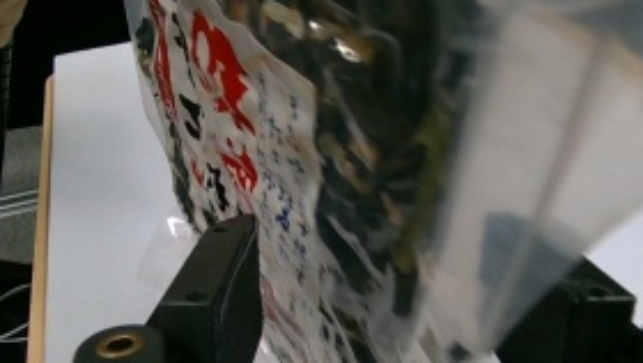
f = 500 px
How much distance separates the camera from the point at 115,180? Report lengths in inches.
=> about 14.9 in
Is the point at 155,251 further back in the scene than the point at 180,306?
=> yes
From where the camera stands, is the point at 67,244 or the point at 538,304 closer?
=> the point at 538,304
Report the depth value at the point at 600,240. Report lengths in inches.
=> about 11.1 in
